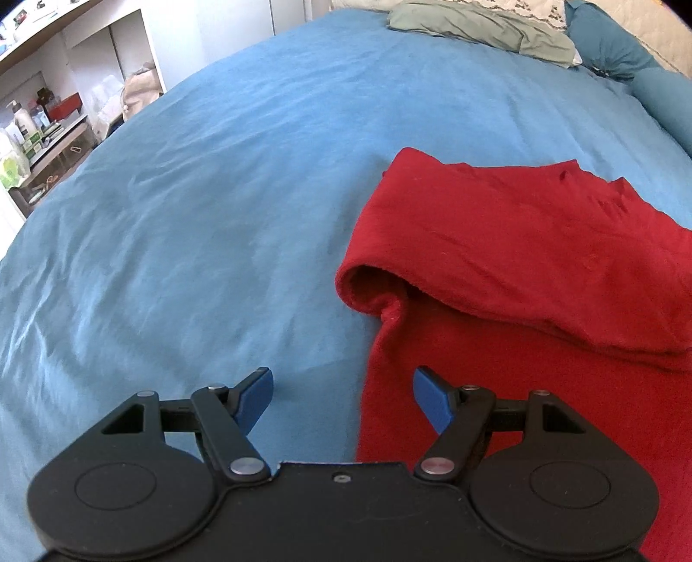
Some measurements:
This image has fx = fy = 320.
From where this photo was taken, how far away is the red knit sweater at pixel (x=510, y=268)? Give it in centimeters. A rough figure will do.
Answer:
17 centimeters
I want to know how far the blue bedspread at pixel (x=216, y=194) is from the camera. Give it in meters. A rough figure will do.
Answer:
0.24 meters
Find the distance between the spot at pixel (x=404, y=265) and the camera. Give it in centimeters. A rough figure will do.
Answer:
16 centimeters
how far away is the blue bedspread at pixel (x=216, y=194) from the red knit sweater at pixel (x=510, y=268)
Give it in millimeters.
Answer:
229 millimeters
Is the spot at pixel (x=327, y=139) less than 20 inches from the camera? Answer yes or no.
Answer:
Yes
